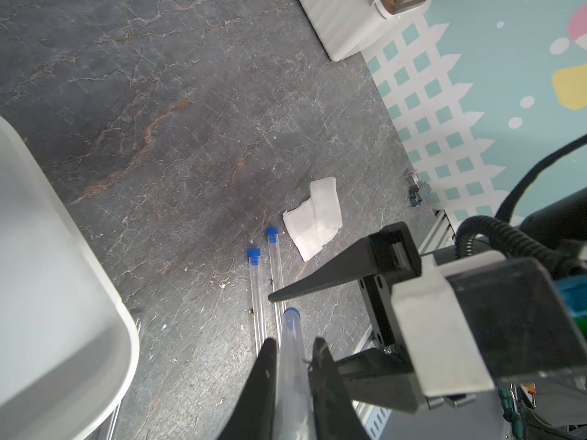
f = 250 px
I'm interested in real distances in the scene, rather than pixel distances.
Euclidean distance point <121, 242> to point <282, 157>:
0.238 m
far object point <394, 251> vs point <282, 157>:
Point <282, 157>
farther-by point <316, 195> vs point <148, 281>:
0.125 m
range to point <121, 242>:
0.251 m
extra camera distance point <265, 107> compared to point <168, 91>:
0.081 m
